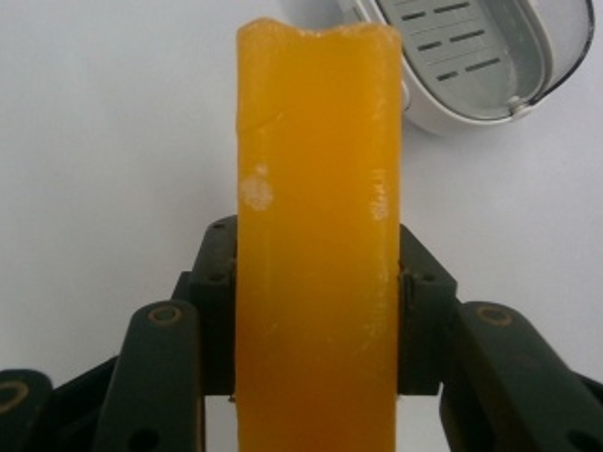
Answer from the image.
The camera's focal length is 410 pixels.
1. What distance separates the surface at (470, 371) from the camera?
6.6 cm.
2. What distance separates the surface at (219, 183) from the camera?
21.3 cm.
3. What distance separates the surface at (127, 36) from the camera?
21.5 cm.
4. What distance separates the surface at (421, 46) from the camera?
19.0 cm.
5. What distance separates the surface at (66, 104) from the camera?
20.7 cm.
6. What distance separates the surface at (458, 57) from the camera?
20.1 cm.
